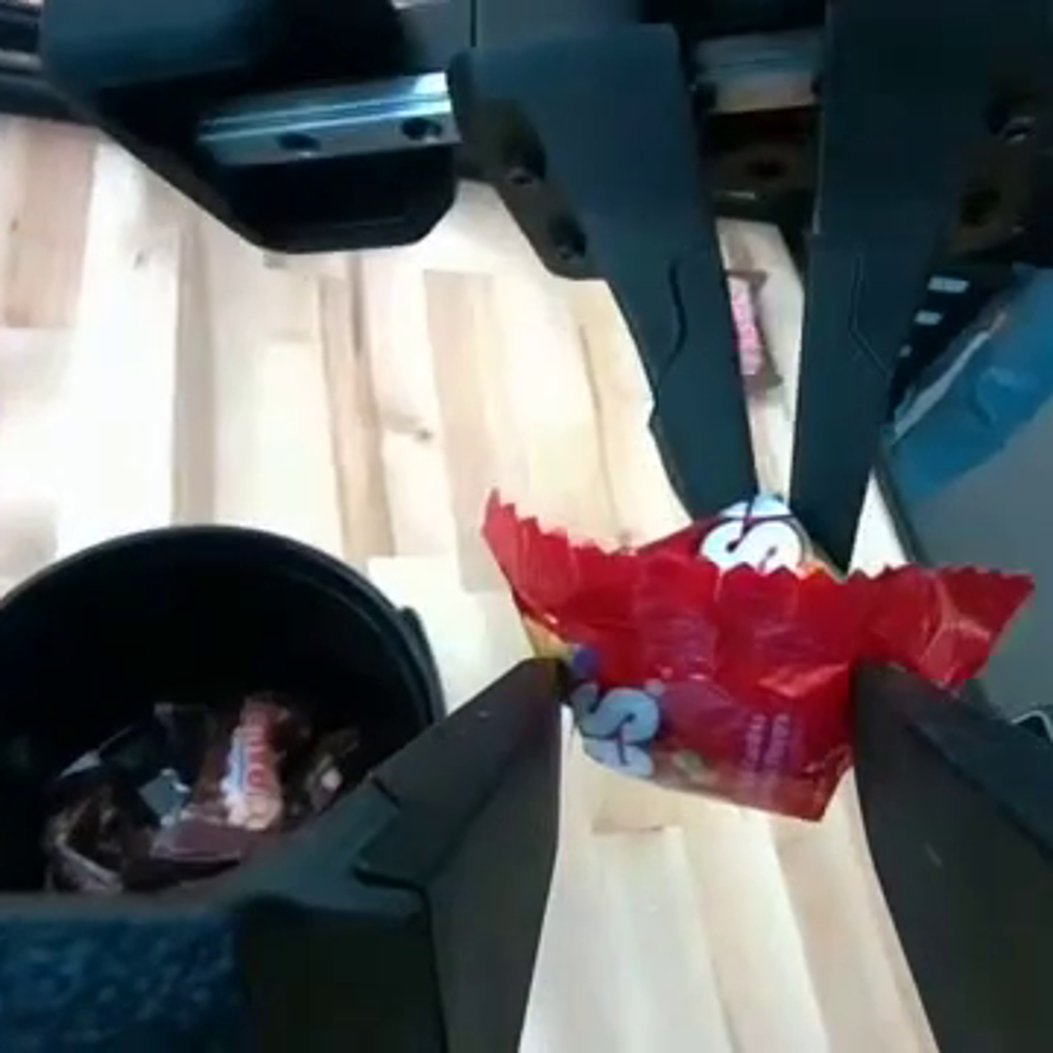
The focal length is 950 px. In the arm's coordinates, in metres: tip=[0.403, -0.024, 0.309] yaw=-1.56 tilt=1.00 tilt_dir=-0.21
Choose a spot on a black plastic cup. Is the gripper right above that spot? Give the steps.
Black plastic cup: pixel (159, 718)
Where the gripper would land: (710, 700)
Offset right in the picture ≈ -0.105 m
Offset up in the picture ≈ 0.106 m
Picture right, in the arm's axes = (cos(yaw), sin(yaw)) = (cos(-1.56), sin(-1.56)) = (0.011, -1.000)
Picture up, in the arm's axes = (-sin(yaw), cos(yaw)) = (1.000, 0.011)
Move = offset right × picture right + offset up × picture up = -0.105 × (0.011, -1.000) + 0.106 × (1.000, 0.011) = (0.105, 0.106) m
New position = tip + move = (0.403, -0.024) + (0.105, 0.106) = (0.508, 0.082) m
Length of the move = √(0.105² + 0.106²) = 0.149 m
Lined up (within 0.02 m)? 0.149 ≥ 0.02, so no
